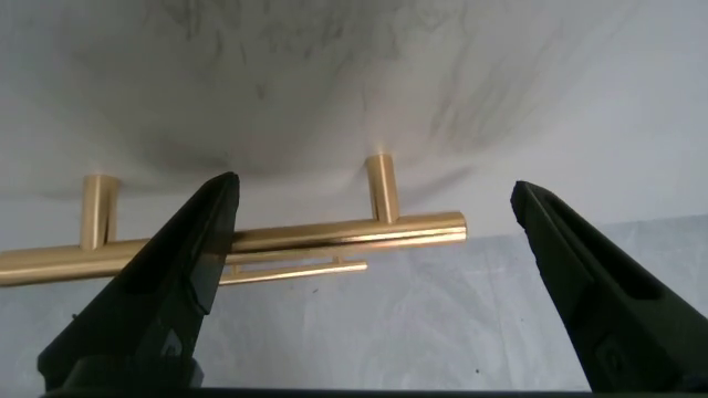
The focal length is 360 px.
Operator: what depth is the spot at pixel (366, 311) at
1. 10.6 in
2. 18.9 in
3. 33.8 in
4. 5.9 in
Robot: 2
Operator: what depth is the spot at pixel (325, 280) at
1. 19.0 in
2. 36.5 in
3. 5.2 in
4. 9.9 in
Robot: 1
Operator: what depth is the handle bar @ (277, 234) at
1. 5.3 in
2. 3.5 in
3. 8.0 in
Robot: 1
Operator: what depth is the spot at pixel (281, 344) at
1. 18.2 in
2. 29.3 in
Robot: 1
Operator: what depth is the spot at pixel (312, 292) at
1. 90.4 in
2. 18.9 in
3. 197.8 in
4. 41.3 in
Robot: 2
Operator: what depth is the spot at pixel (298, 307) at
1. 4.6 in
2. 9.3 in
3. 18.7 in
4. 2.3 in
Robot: 3
